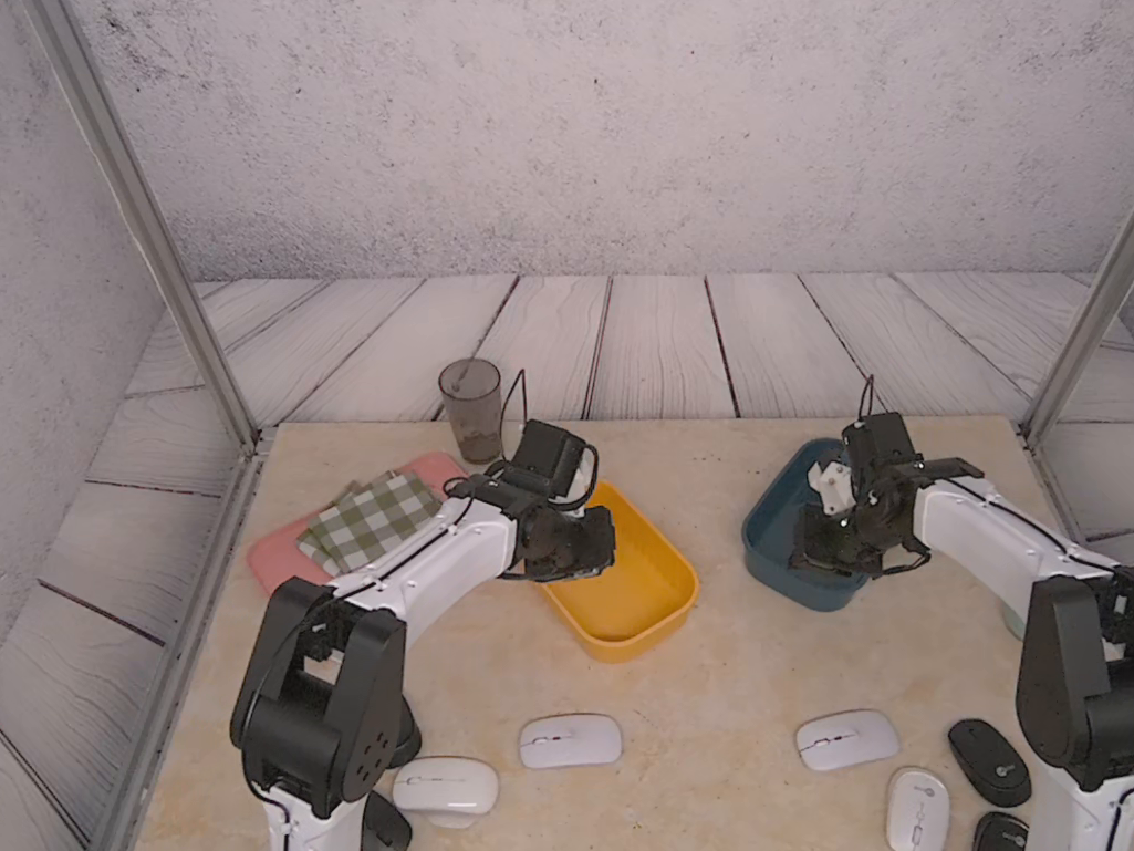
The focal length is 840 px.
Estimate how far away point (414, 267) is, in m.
1.078
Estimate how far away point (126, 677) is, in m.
0.966
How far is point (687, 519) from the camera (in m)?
1.136
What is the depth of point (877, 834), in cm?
85.1
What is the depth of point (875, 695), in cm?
96.3
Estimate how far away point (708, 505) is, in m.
1.161
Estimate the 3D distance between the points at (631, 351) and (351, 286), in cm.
38.6
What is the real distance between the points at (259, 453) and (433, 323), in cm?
34.9
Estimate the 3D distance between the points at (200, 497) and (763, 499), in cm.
77.1
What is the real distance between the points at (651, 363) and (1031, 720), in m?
0.740
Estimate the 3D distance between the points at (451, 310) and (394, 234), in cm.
12.7
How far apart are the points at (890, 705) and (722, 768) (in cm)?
21.1
